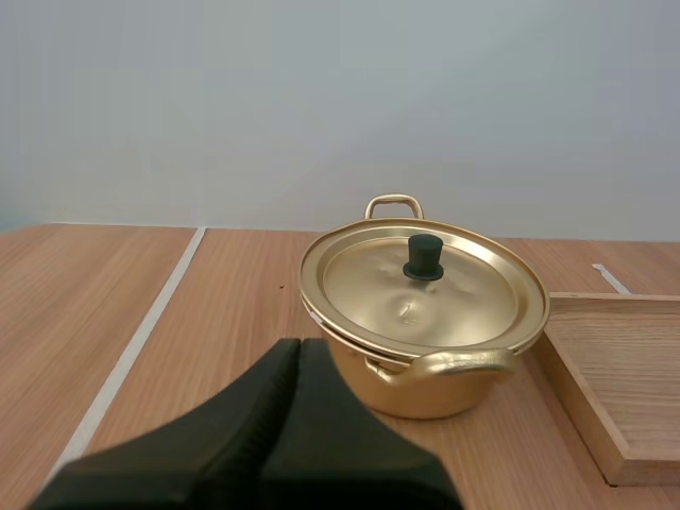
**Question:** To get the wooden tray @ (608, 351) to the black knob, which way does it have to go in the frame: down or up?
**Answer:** up

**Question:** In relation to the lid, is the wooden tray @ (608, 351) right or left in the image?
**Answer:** right

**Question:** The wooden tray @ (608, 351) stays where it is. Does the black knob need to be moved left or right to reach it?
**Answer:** right

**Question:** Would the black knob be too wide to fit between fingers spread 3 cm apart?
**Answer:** no

